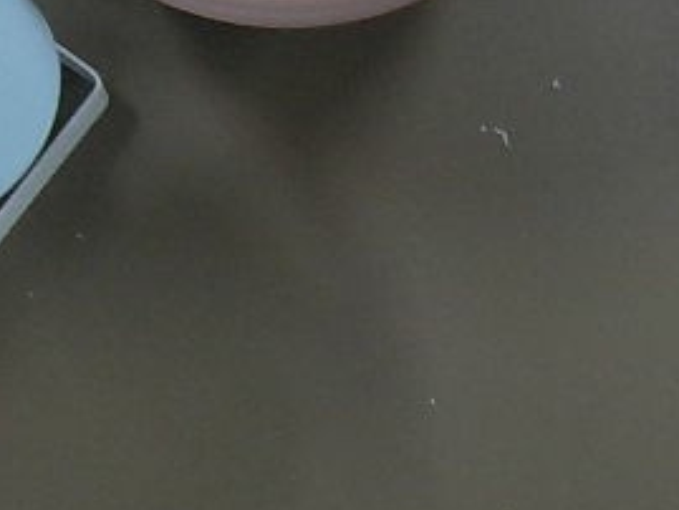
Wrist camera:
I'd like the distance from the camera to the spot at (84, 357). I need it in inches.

Around 14.5 inches.

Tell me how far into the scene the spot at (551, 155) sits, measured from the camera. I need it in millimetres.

Somewhere near 388 millimetres.

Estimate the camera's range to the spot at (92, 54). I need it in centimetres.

I'd say 38.9 centimetres.

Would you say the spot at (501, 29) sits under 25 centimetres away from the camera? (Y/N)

N

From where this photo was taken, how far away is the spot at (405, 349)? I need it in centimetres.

That's 37.2 centimetres.

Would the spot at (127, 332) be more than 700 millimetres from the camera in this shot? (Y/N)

N

